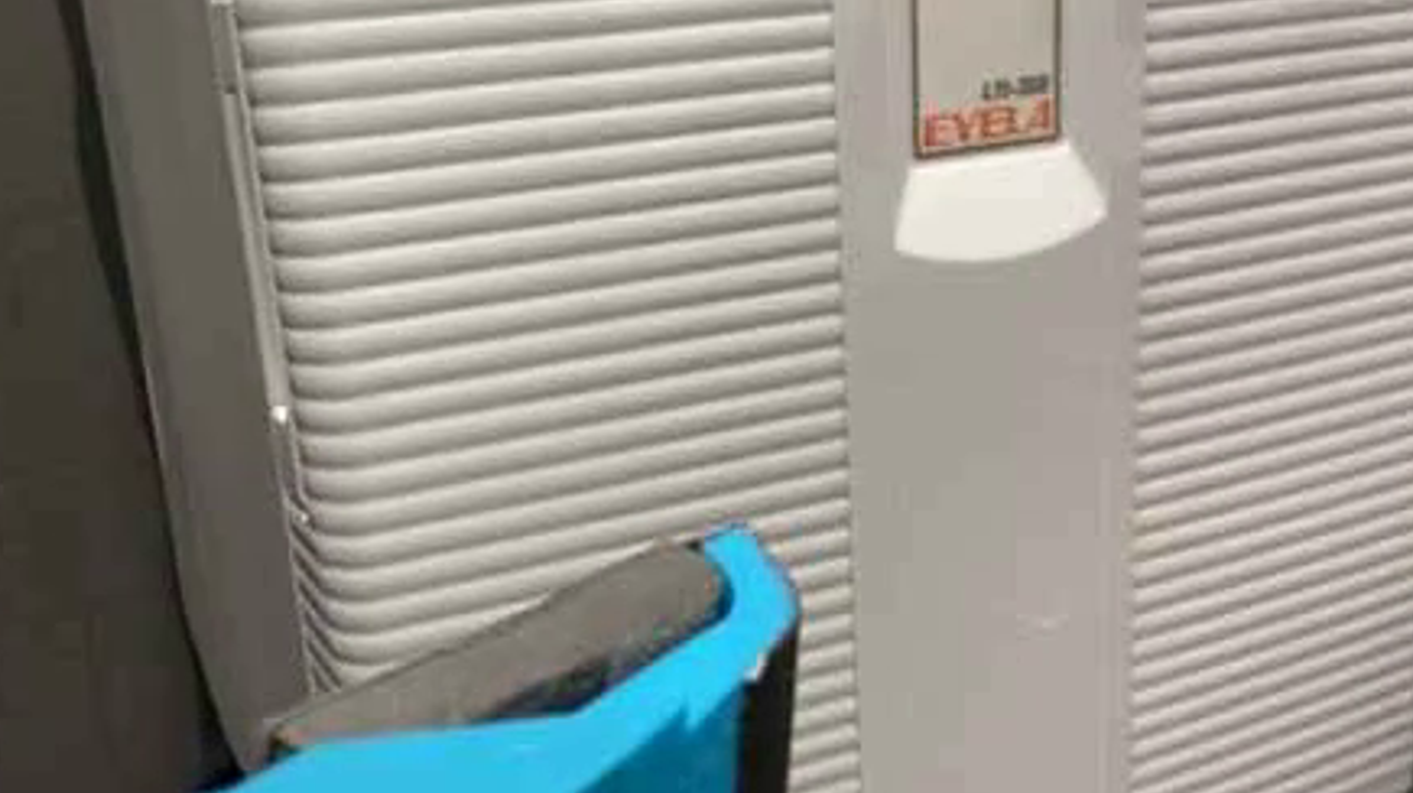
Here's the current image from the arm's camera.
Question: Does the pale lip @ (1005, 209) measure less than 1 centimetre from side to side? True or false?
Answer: False

